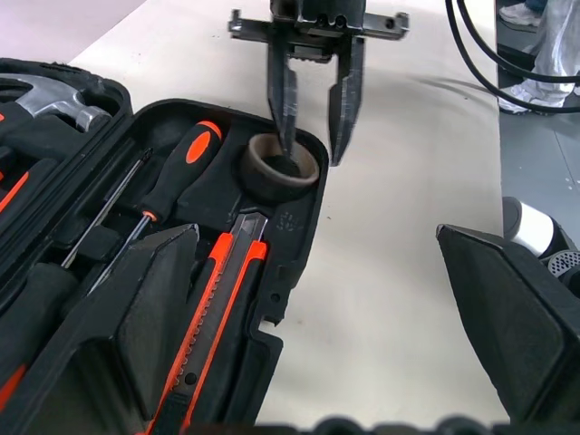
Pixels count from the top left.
[INFO] dist point (210, 124) to the orange-black utility knife seen at (222, 300): 13 centimeters
[INFO] depth of point (23, 236): 18 centimeters
[INFO] point (278, 228) to point (23, 236) dist: 13 centimeters
[INFO] point (278, 228) vs the orange-black utility knife seen at (222, 300) farther: Point (278, 228)
[INFO] depth at point (169, 361): 8 centimeters
[INFO] distance from camera to point (210, 124): 25 centimeters
[INFO] point (500, 380) depth (from camera): 7 centimeters
[INFO] point (28, 276) depth (from camera): 17 centimeters
